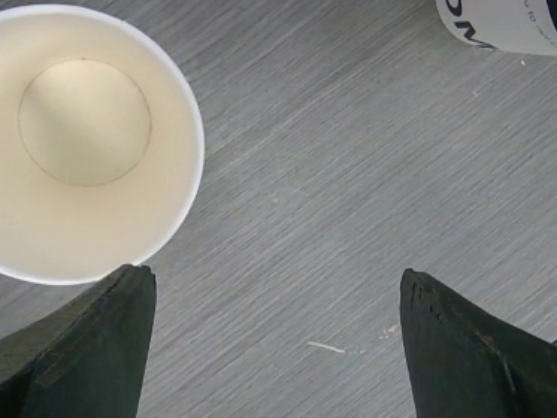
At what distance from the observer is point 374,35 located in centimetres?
31.0

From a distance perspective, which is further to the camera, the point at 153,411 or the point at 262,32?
the point at 153,411

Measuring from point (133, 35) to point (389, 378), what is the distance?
0.264 m

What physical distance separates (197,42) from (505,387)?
0.246 metres

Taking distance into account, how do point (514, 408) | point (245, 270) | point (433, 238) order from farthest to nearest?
point (433, 238) → point (245, 270) → point (514, 408)

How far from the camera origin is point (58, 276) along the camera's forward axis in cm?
19.0

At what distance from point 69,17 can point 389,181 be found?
201 mm

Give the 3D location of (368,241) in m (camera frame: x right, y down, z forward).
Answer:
(0.051, 0.018, 0.335)

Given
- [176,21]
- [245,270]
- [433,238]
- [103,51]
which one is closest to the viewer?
[103,51]

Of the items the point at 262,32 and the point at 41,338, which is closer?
the point at 41,338

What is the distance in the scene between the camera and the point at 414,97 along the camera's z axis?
323 mm

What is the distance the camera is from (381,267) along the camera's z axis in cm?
34.1

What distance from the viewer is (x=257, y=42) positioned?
297mm

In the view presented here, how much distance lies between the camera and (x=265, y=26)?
296 millimetres

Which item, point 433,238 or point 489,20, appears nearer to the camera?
point 489,20

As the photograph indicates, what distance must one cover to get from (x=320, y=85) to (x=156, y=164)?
0.335 feet

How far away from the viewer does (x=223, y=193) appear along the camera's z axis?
1.015 feet

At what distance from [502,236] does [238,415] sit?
191 millimetres

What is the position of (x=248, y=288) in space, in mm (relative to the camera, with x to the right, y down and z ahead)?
(-16, 44, 324)

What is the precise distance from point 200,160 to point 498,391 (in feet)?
0.425

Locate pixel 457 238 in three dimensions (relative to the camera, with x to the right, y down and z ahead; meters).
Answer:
(0.107, 0.017, 0.349)

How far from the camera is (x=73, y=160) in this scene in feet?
0.934

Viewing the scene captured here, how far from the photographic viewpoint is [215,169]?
30.6cm
